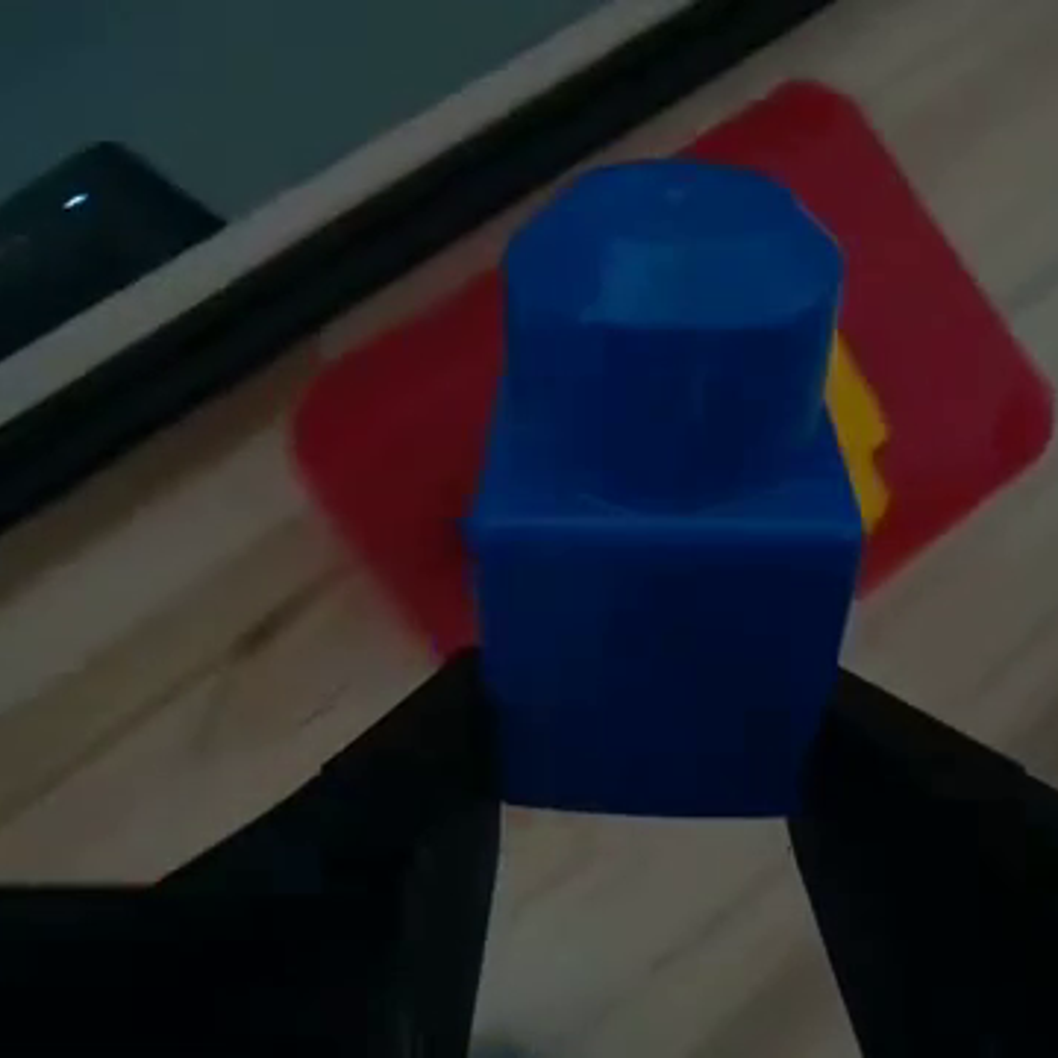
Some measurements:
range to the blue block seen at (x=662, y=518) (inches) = 3.0
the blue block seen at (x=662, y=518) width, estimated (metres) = 0.030
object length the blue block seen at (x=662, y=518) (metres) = 0.060
